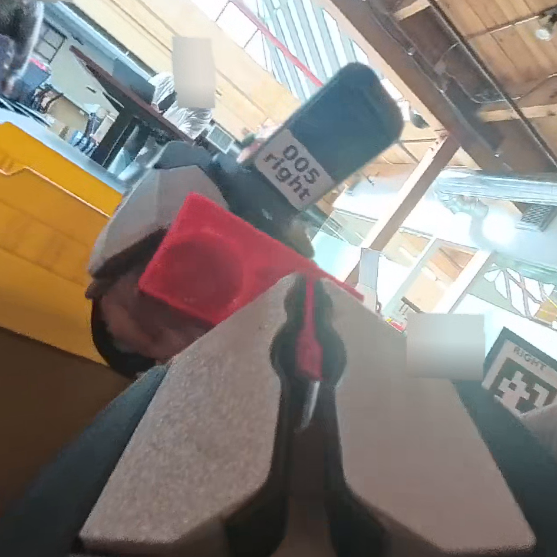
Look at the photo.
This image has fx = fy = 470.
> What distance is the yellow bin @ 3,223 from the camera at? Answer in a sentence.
The distance between the lens and the yellow bin @ 3,223 is 303 mm.
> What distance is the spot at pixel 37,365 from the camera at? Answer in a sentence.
The distance between the lens and the spot at pixel 37,365 is 313 mm.
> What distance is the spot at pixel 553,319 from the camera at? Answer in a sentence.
The distance between the lens and the spot at pixel 553,319 is 4722 mm.
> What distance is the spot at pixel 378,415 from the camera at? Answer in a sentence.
The distance between the lens and the spot at pixel 378,415 is 82 mm.
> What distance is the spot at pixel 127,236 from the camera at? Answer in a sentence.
The distance between the lens and the spot at pixel 127,236 is 144 mm.
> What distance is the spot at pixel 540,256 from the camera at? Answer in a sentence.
The distance between the lens and the spot at pixel 540,256 is 4544 mm.
